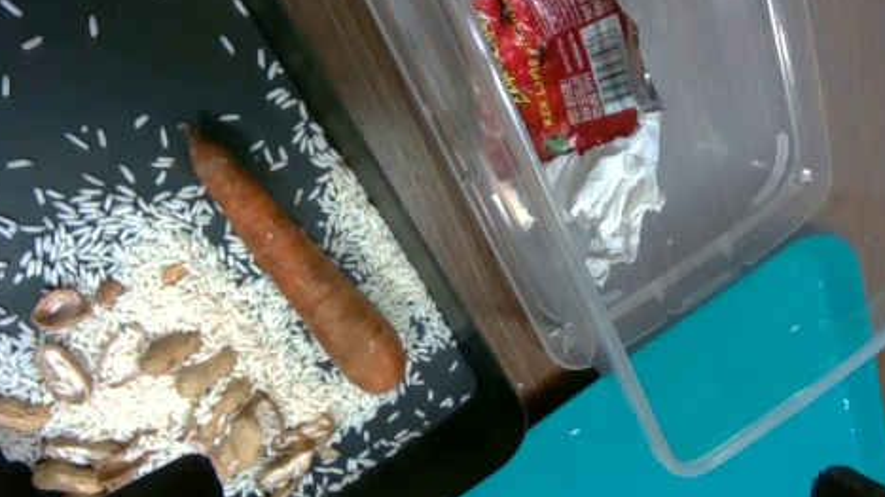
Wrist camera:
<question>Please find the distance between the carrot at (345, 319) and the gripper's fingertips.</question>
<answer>Approx. 164 mm</answer>
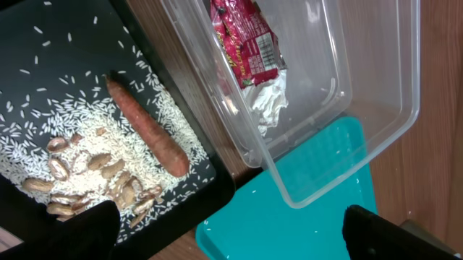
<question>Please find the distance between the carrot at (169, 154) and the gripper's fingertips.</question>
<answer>Approx. 164 mm</answer>
